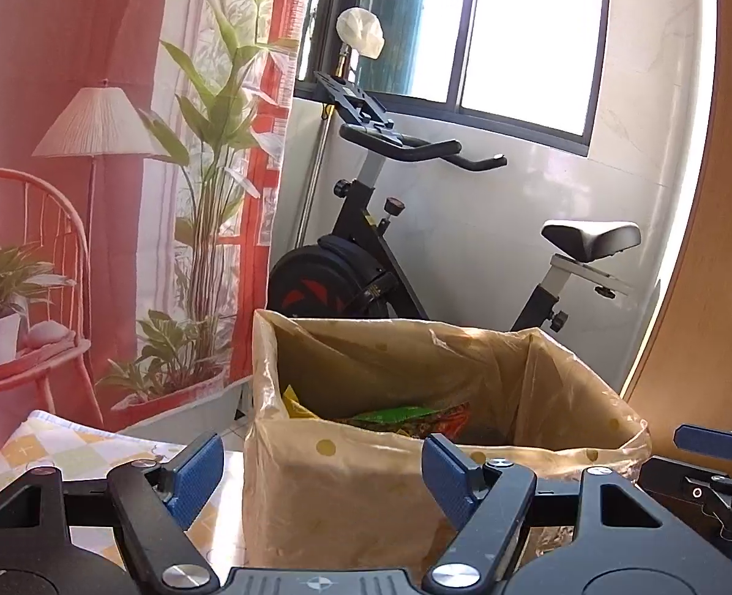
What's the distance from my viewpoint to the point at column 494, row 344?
Approx. 17.9 in.

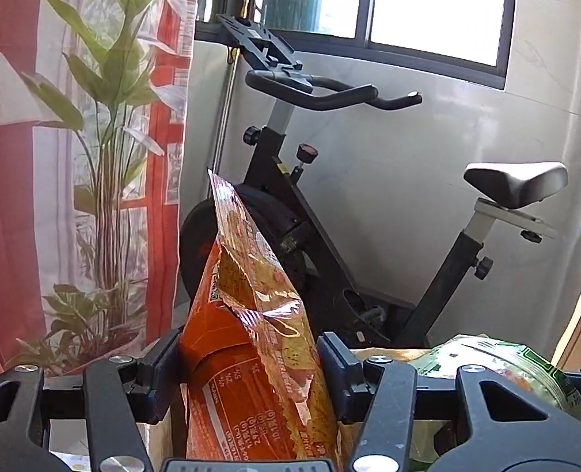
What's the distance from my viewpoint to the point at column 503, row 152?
Approx. 41.4 in.

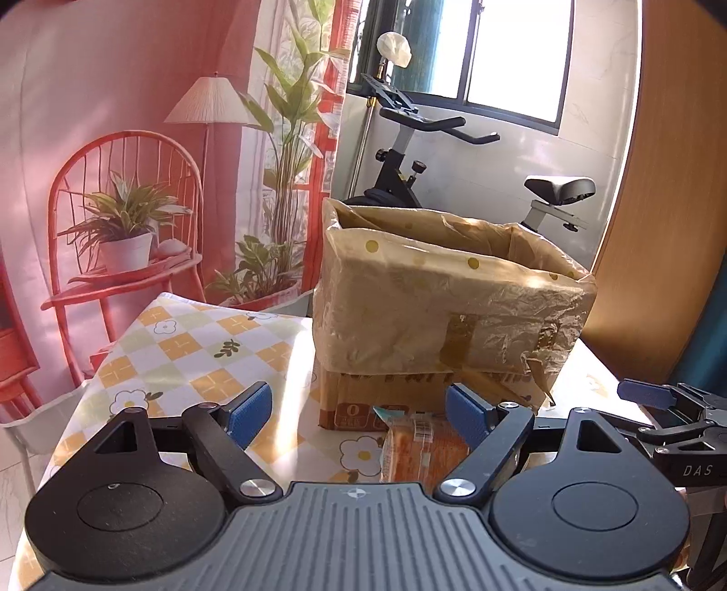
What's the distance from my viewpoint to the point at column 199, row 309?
Approx. 21.8 in.

